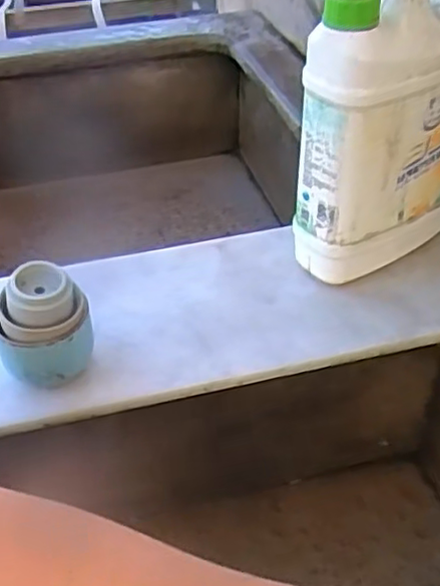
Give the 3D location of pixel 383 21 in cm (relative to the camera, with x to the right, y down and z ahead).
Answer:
(10.0, -16.7, 40.1)

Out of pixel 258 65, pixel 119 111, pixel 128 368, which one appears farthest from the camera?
pixel 119 111

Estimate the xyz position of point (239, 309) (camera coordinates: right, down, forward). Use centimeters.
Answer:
(1.4, 1.2, 49.6)

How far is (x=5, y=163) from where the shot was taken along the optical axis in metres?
1.005

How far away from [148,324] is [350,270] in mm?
158

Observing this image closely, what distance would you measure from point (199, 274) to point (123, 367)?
111mm

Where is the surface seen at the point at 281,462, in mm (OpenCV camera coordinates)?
(56, 156, 614)

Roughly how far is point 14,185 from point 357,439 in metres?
0.686

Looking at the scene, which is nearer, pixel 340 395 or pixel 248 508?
pixel 340 395

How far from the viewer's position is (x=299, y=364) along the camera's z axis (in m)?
0.456

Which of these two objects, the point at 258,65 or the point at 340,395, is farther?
the point at 258,65

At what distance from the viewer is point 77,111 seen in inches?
38.49

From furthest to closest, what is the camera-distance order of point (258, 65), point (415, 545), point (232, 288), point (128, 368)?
1. point (258, 65)
2. point (415, 545)
3. point (232, 288)
4. point (128, 368)

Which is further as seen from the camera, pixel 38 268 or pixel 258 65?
pixel 258 65

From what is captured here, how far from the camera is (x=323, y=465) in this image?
2.076ft

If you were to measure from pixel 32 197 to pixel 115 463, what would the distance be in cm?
58.9

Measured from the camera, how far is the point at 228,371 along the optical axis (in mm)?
448

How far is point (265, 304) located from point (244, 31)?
0.613 metres

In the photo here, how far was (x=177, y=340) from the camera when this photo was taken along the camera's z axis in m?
0.477

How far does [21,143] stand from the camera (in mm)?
989

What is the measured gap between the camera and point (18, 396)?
1.425 feet

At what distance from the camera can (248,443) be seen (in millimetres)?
581

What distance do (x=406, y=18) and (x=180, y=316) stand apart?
251mm
